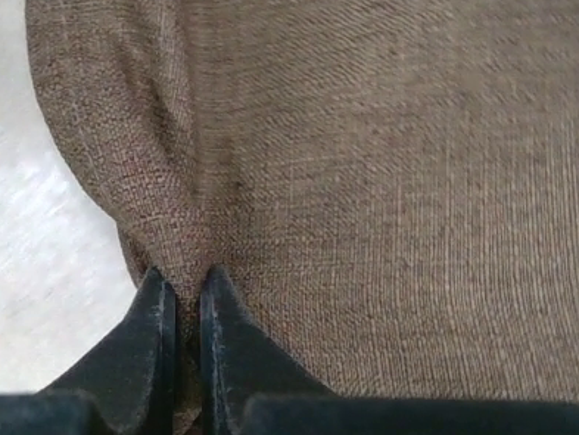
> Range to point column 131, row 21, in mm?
~147 mm
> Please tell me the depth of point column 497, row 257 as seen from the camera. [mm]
~141 mm
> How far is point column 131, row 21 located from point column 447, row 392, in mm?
~109 mm
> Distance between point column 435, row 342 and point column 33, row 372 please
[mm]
~100 mm
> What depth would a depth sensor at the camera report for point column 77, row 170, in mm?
~145 mm
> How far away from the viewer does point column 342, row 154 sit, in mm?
~147 mm
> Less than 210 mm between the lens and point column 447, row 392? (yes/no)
Yes
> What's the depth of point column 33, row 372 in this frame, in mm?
~160 mm
